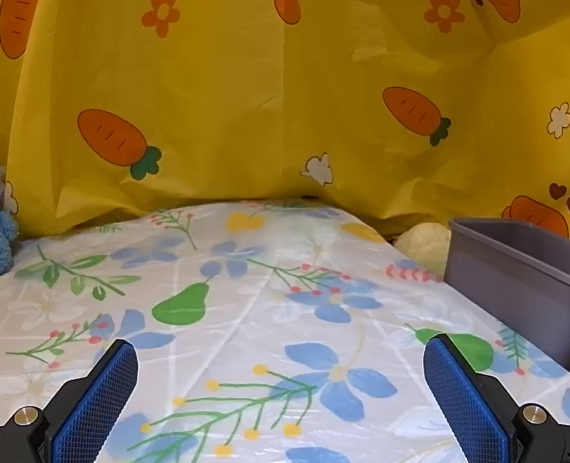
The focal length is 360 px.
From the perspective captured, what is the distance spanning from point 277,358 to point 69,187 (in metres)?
0.426

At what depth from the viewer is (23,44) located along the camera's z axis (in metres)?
0.387

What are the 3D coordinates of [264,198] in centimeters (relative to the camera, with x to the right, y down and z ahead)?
(-3.6, -5.8, 61.8)

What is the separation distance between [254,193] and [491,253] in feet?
1.274

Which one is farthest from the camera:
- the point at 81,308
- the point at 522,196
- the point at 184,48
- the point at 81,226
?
the point at 522,196

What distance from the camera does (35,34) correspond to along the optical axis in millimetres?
339

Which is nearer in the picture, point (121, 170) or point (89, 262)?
point (89, 262)

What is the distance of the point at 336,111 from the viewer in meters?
0.588

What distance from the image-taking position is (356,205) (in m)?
0.654

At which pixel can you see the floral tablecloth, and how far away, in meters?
(227,339), 0.316 meters

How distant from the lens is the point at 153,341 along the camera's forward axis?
30.9cm

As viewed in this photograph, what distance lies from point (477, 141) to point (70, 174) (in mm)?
772

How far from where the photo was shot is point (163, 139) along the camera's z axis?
1.831 feet

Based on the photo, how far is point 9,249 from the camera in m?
0.411

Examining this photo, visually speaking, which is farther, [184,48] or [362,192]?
[362,192]

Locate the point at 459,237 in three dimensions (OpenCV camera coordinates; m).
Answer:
(0.213, 0.005, 0.395)

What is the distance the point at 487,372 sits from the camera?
26.6 centimetres

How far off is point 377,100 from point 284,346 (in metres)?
0.505
